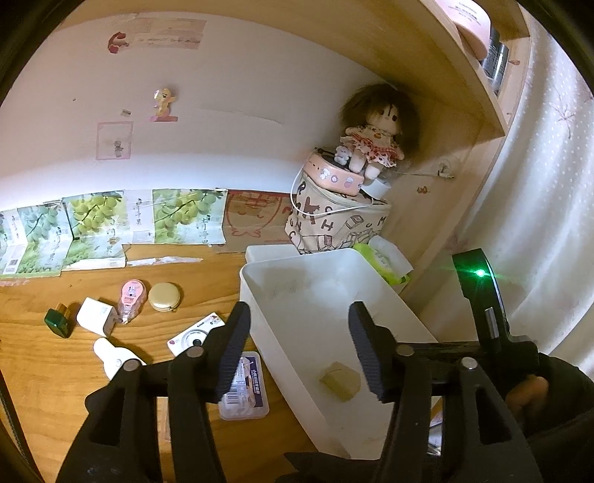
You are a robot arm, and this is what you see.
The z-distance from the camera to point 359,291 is 439mm.
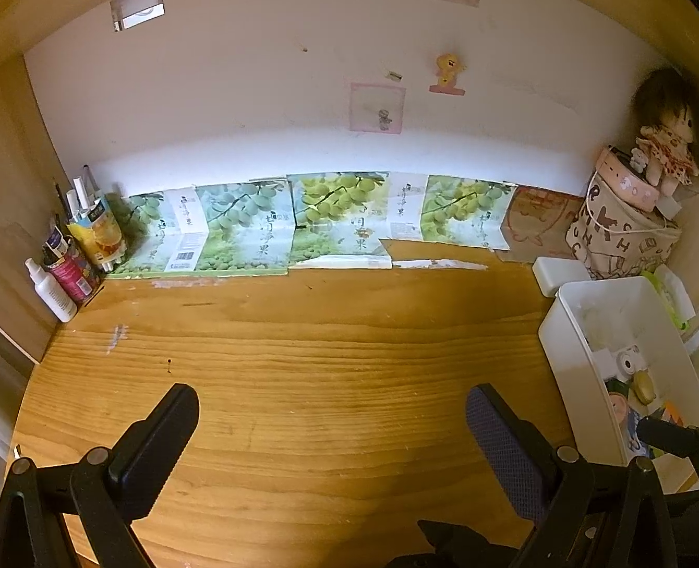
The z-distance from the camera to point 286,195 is 479mm.
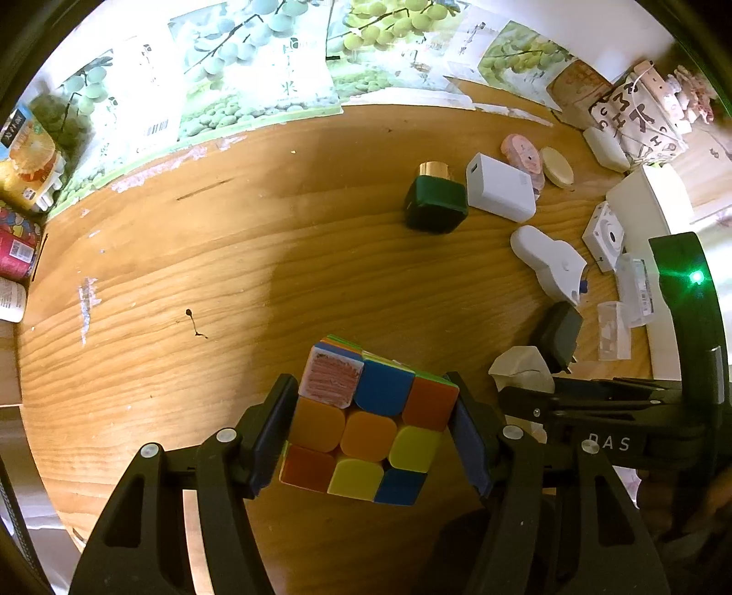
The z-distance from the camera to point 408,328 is 185mm.
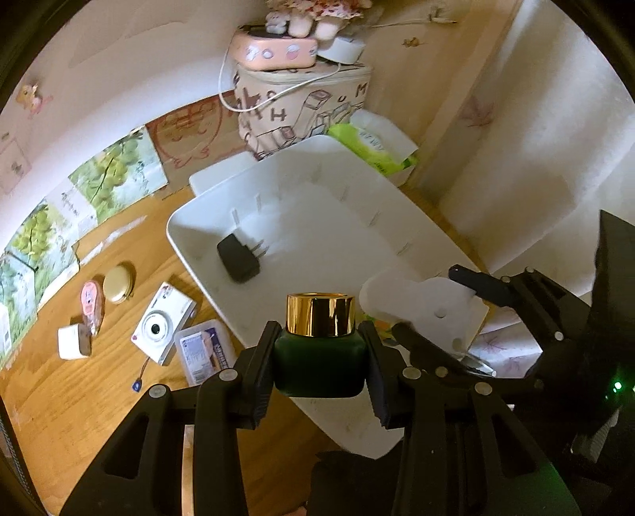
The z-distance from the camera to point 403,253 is 329mm.
